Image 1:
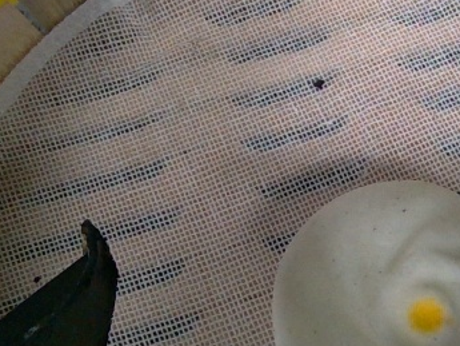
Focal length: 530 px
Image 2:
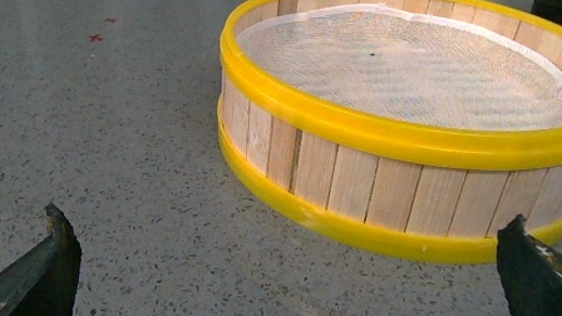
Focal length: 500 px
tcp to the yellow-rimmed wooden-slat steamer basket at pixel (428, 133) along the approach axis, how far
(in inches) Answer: 3.6in.
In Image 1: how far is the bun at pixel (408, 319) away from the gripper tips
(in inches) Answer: 0.7in.
